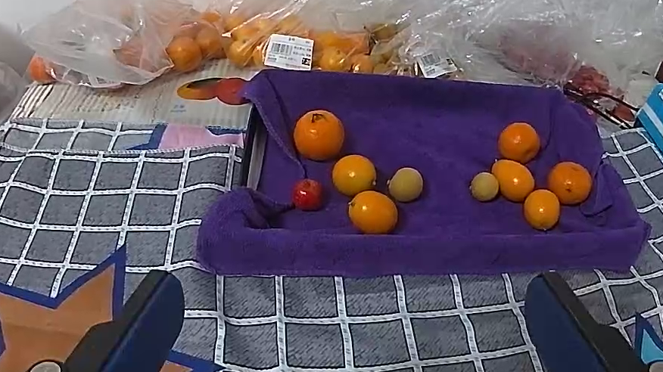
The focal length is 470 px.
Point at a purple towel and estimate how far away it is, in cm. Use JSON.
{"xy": [440, 127], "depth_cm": 45.8}
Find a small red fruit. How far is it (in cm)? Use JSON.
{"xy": [306, 196], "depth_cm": 35.2}
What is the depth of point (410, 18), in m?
0.504
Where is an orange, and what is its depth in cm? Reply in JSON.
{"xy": [318, 134], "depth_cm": 38.6}
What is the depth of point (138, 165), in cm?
37.9
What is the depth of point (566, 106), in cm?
46.3
